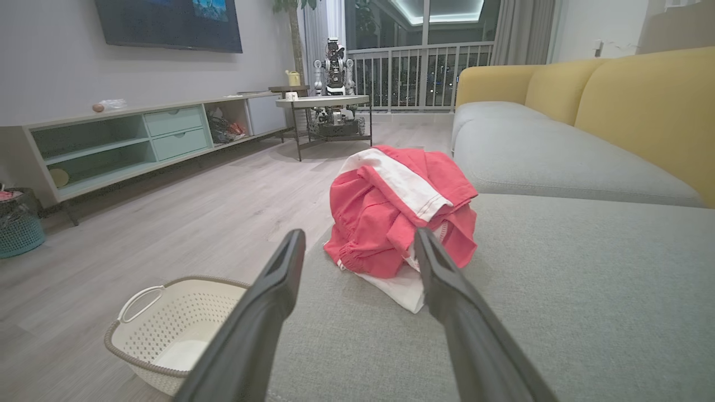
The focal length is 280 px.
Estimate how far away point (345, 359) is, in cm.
25.3
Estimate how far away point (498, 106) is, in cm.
199.2
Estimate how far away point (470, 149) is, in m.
0.99
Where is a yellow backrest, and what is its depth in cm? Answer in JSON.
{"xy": [646, 108], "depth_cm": 84.9}
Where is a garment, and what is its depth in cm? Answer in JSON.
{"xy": [403, 190], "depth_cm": 32.5}
